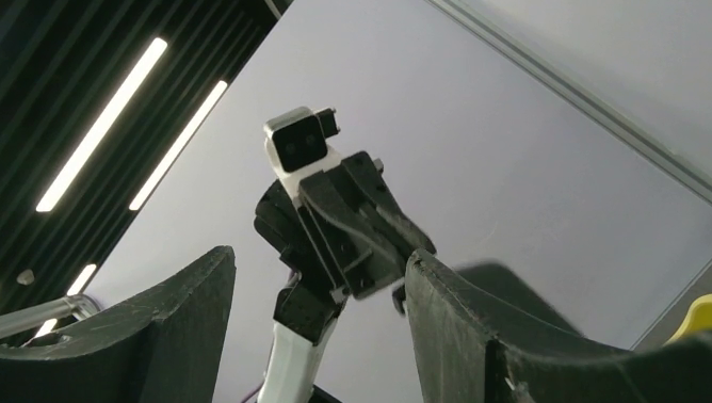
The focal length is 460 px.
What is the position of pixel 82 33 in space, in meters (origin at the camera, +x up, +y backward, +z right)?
(0.747, -1.958, -1.215)

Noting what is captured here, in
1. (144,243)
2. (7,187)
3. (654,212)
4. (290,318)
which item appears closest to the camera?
(290,318)

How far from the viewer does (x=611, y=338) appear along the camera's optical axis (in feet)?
3.02

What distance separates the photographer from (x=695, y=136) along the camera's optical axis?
0.79m

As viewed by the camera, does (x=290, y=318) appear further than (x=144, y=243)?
No

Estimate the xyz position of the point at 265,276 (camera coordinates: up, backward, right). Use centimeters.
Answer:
(-16.1, -97.8, -19.4)

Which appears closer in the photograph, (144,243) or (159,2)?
(144,243)

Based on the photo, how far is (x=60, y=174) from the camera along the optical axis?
7.779 feet

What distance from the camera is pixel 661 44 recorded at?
2.132 ft

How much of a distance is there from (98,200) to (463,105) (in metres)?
2.64

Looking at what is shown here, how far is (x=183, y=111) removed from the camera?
9.680ft

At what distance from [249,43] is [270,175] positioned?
2348 mm

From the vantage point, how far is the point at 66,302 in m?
0.97

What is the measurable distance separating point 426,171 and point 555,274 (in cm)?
32.2

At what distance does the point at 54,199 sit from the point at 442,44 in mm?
2418

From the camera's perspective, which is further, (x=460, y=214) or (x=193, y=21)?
(x=193, y=21)

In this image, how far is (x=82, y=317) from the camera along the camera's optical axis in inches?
38.81

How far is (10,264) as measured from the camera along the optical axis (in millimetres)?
2484

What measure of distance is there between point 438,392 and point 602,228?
92.9cm

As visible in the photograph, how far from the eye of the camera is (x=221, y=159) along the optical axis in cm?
98.4

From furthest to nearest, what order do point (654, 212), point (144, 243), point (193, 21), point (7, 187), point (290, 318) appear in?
point (193, 21)
point (7, 187)
point (144, 243)
point (654, 212)
point (290, 318)

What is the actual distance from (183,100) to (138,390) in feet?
10.08

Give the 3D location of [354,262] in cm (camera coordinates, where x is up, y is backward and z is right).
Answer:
(-4.3, -32.7, -0.2)
